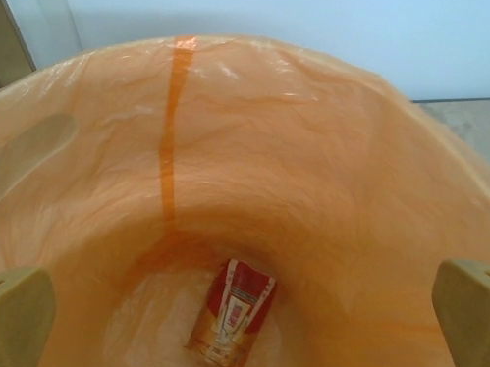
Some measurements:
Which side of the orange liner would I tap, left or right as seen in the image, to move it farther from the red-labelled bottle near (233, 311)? Left
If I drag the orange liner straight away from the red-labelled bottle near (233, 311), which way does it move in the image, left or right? Right
